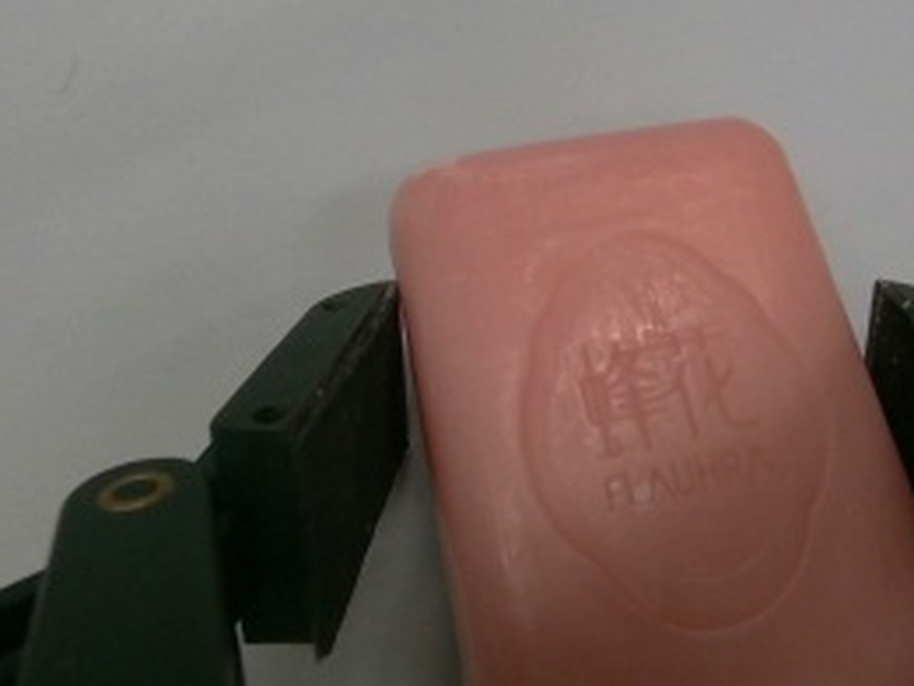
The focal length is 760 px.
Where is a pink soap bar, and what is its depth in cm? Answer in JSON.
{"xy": [691, 558], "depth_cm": 7.8}
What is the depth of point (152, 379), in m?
0.109
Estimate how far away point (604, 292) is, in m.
0.088
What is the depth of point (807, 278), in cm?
9.0
